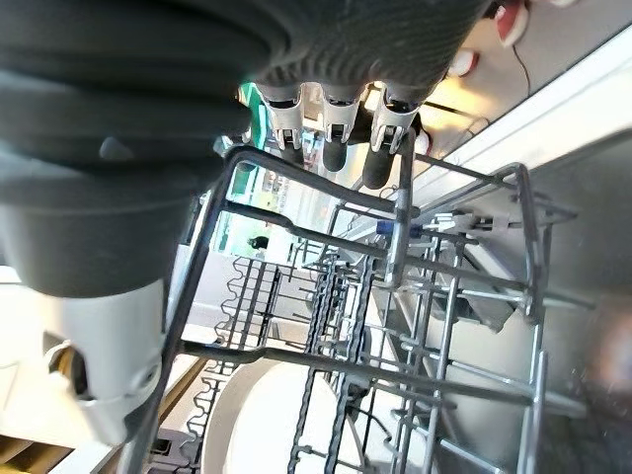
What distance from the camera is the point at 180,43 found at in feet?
0.154

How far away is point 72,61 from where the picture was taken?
42mm

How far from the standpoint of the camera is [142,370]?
7.5cm

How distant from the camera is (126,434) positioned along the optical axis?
82mm

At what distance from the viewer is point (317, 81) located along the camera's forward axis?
89 millimetres

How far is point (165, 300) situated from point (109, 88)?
0.149 feet

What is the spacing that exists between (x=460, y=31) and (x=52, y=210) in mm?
88

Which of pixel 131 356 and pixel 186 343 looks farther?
pixel 186 343

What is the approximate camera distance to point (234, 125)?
6.3cm

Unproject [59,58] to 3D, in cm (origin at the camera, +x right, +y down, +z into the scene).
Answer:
(-3.2, -2.6, 4.2)

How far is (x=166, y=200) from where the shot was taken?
6.0cm

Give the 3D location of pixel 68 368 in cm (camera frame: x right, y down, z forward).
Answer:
(-4.9, 2.5, 6.6)

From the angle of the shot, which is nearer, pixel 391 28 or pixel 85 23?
pixel 85 23

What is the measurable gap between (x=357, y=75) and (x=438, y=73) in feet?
0.073

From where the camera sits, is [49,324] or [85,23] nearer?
[85,23]

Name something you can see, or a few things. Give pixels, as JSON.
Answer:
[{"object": "plate", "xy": [266, 425]}]

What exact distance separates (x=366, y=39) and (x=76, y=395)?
0.101 m

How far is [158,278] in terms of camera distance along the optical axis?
0.069 metres
